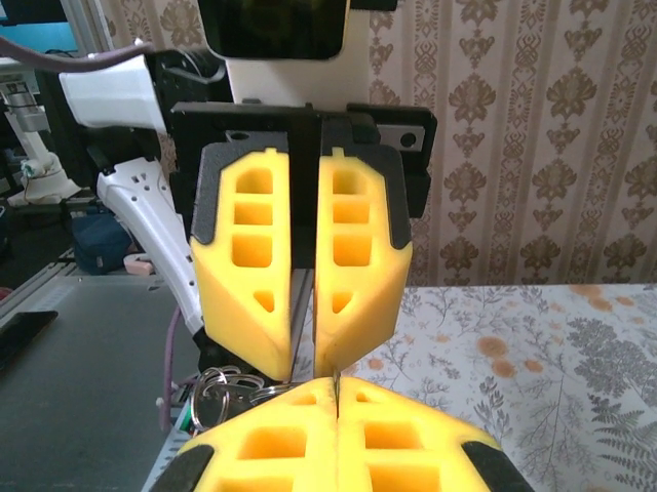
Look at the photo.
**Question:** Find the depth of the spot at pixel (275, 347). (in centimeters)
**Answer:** 9.3 centimeters or so.

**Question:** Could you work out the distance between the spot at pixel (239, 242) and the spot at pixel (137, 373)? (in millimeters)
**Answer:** That's roughly 548 millimeters.

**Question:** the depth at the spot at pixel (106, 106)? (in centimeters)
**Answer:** Its depth is about 34.0 centimeters.

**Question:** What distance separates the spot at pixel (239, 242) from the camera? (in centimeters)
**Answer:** It's 10.7 centimeters away.

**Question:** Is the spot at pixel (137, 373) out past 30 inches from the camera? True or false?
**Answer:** false

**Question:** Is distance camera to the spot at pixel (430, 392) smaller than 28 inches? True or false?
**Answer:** true

